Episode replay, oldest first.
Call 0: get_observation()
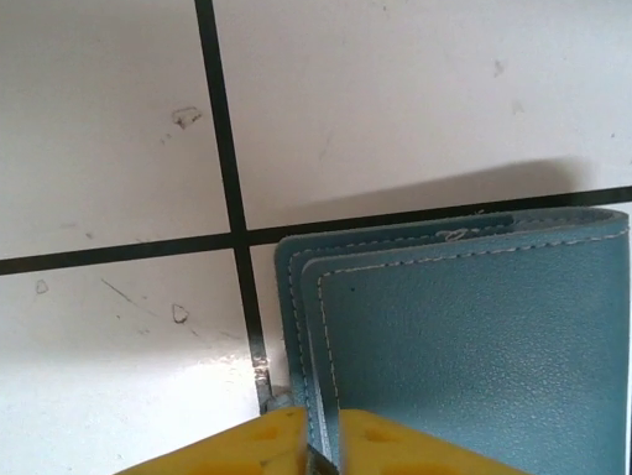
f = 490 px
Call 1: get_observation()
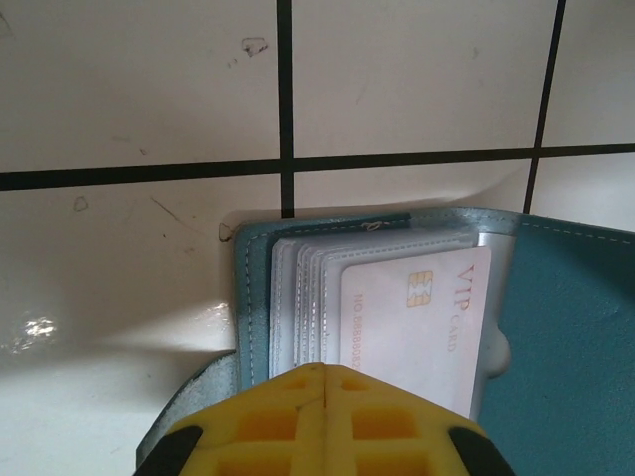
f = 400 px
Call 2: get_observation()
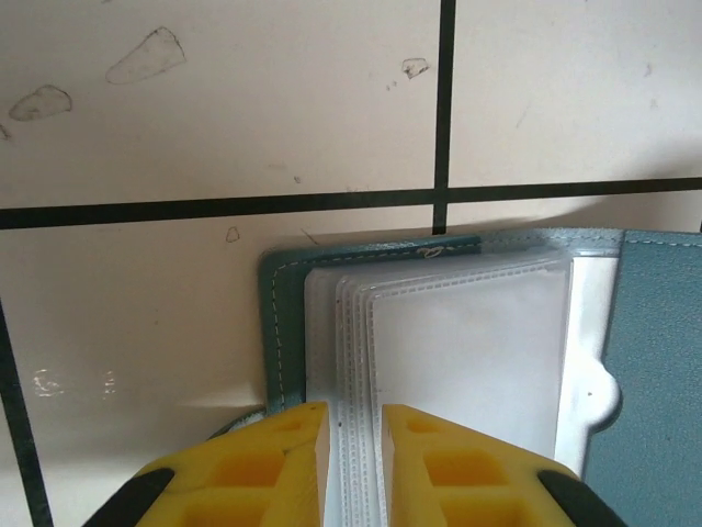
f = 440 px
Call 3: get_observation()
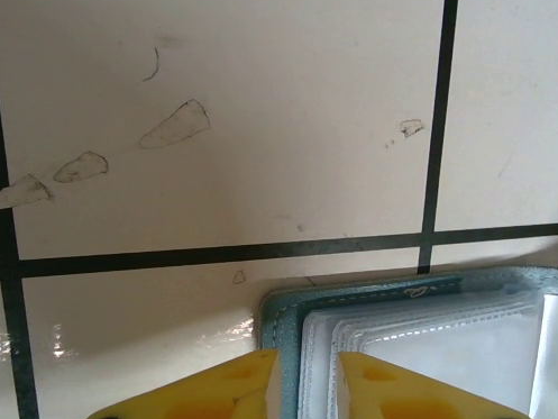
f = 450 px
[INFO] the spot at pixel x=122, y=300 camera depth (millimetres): 102
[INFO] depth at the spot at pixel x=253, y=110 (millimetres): 99
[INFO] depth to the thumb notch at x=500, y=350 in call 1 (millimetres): 147
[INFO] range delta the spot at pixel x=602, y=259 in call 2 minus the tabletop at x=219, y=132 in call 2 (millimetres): 26
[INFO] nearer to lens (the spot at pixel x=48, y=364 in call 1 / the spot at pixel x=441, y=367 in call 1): spot at pixel x=48, y=364 in call 1
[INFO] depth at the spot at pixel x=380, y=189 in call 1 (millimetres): 125
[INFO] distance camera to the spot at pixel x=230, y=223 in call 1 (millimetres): 109
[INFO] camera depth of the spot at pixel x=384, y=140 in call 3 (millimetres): 110
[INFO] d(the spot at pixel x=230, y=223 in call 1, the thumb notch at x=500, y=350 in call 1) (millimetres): 110
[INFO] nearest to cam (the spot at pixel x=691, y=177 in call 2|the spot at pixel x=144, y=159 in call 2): spot at pixel x=144, y=159 in call 2
